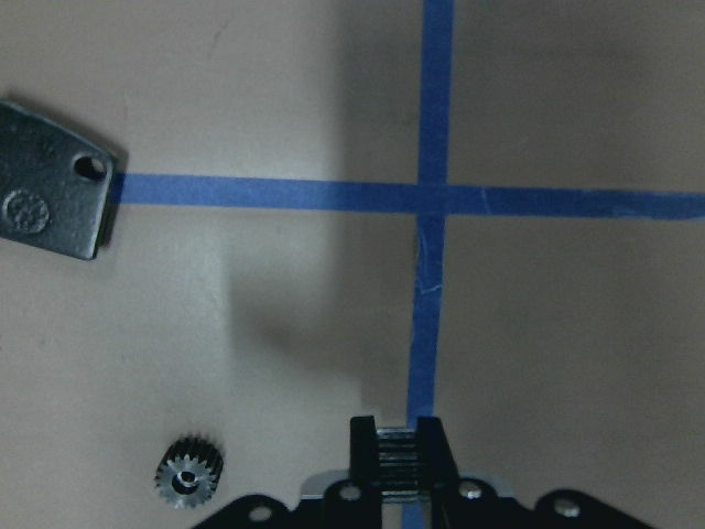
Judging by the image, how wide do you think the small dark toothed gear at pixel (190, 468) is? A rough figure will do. 2 cm.
